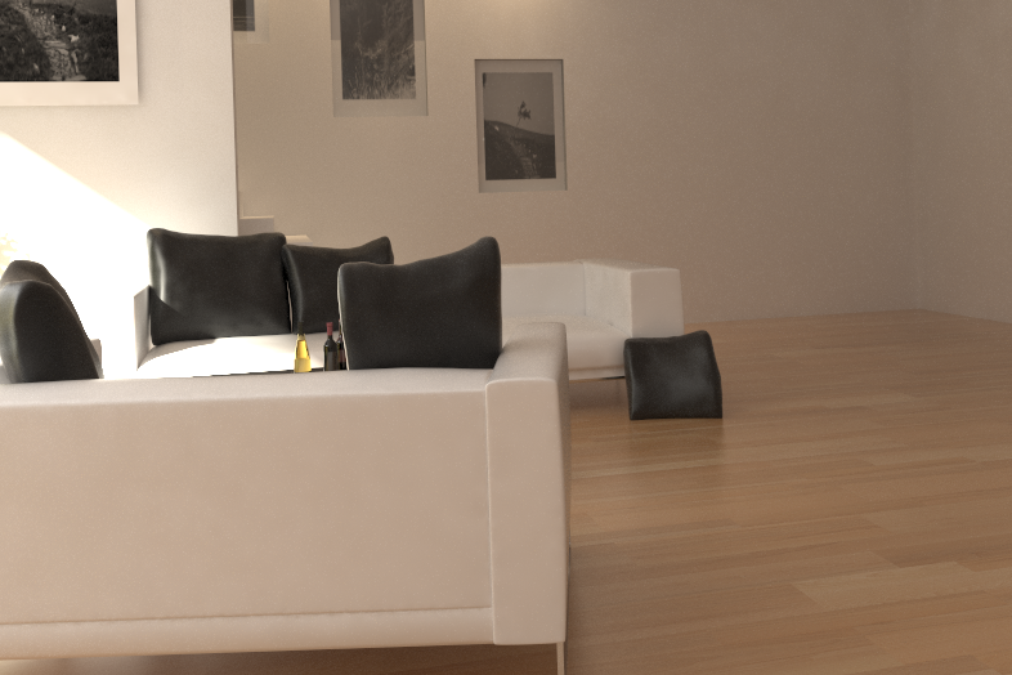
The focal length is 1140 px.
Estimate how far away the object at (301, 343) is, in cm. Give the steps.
Opposite edges: (301, 320), (305, 372)
True size ≈ 20.8 cm
Apparent size = sqrt((305 - 301)^2 + (372 - 320)^2) = 52 px
Depth = focal length * true size / apparent size = 1140 * 20.8 / 52 = 456.0 cm
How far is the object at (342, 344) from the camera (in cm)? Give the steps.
Opposite edges: (341, 325), (346, 369)
True size ≈ 18.2 cm
Apparent size = sqrt((346 - 341)^2 + (369 - 325)^2) = 44 px
Depth = focal length * true size / apparent size = 1140 * 18.2 / 44 = 471.5 cm
